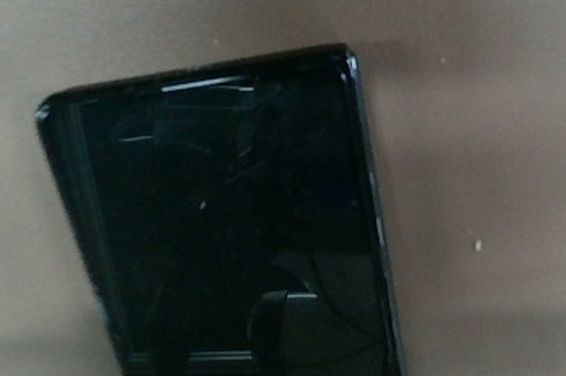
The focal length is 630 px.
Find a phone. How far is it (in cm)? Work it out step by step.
Position in the image: (218, 187)
Edges: (115, 349), (394, 304)
Size in pixels = sqrt((394 - 115)^2 + (349 - 304)^2) = 283 px
True size: about 6.9 cm
Distance from the camera = focal length * true size / size in pixels = 630 * 6.9 / 283 = 15.4 cm
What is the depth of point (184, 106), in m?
0.134
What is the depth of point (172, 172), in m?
0.139
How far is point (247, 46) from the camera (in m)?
0.140
